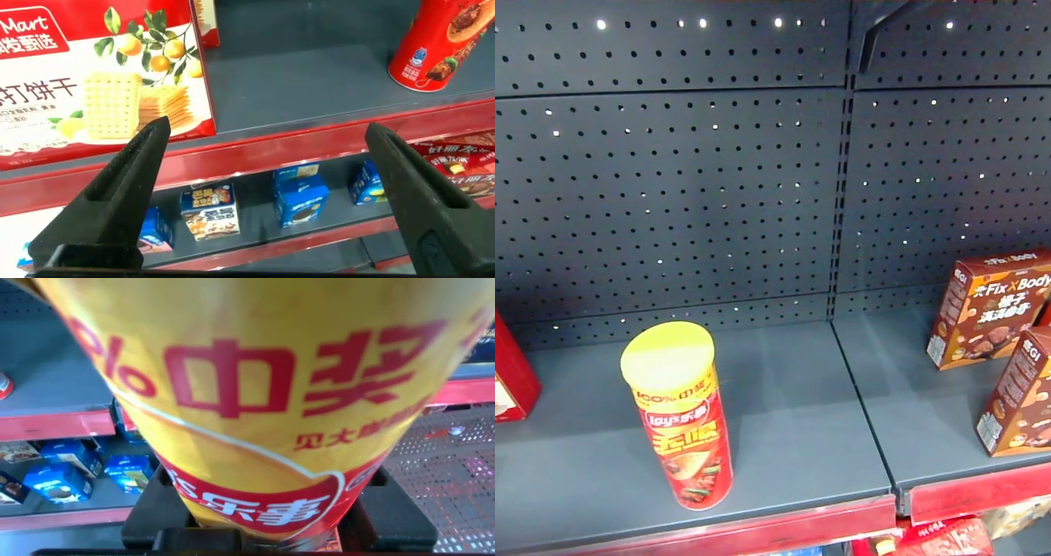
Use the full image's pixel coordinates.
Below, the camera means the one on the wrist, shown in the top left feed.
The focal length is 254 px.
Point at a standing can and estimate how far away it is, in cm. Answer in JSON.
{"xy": [441, 42], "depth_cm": 24.5}
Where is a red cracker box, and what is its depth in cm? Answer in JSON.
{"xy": [92, 77], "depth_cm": 18.0}
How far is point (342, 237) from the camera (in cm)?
62.2
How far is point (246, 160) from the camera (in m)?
0.266
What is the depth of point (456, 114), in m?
0.288
